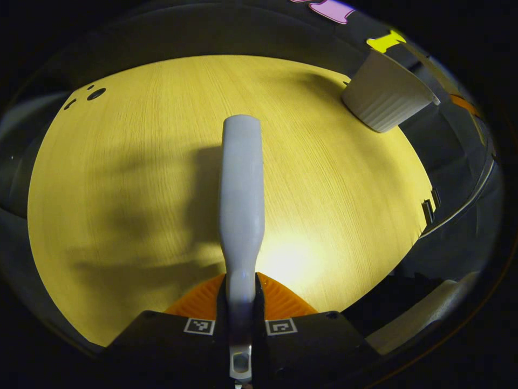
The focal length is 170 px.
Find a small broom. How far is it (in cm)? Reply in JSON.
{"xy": [241, 189], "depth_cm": 10.7}
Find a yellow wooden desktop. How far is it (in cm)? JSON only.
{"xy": [124, 178], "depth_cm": 16.3}
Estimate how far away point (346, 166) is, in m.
0.23
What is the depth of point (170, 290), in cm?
14.1
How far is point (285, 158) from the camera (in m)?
0.21
